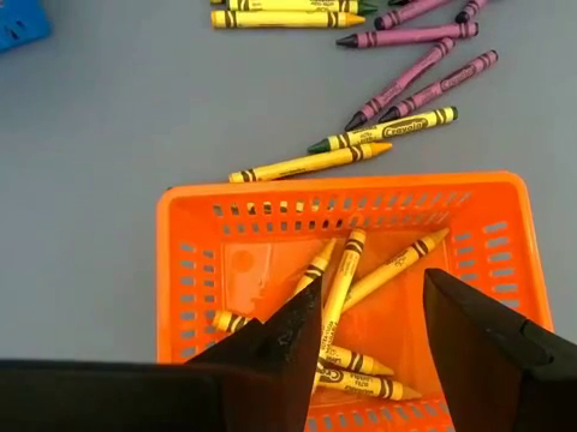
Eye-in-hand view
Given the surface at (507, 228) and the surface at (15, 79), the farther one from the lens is the surface at (15, 79).
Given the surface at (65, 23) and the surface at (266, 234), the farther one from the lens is the surface at (65, 23).
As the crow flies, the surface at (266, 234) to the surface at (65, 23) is 0.17 m.
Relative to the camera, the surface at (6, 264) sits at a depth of 0.20 m.
